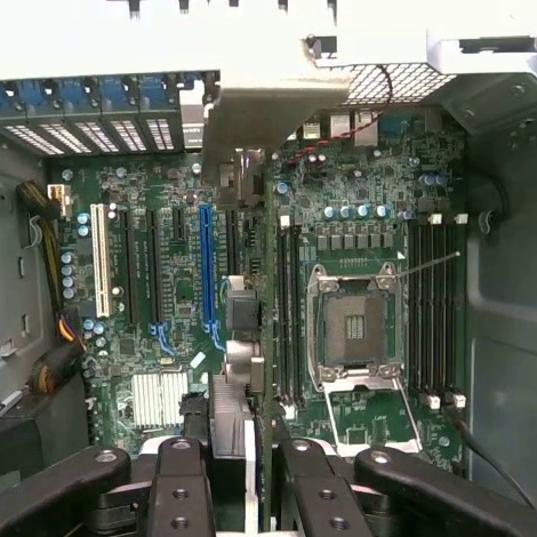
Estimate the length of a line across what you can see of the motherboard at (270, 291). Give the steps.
Real span ≈ 31.8 cm
Opposite edges: (63, 291), (463, 291)
Apparent span = 463 − 63 = 400 px
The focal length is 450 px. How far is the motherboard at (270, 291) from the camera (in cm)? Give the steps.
Depth = focal length × real span ÷ apparent span = 450 × 31.8 ÷ 400 = 35.8 cm
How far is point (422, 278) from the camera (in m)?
0.36
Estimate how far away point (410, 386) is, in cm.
36.2
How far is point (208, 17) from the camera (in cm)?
36.1
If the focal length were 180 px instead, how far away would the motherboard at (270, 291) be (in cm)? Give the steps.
Depth = focal length × real span ÷ apparent span = 180 × 31.8 ÷ 400 = 14.3 cm
